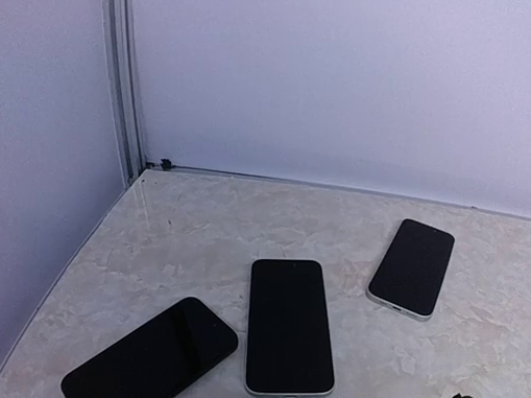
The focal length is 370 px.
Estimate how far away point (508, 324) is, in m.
0.332
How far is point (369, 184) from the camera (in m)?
0.531
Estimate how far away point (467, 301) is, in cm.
35.5
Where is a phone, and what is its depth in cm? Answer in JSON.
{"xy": [290, 357], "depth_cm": 28.6}
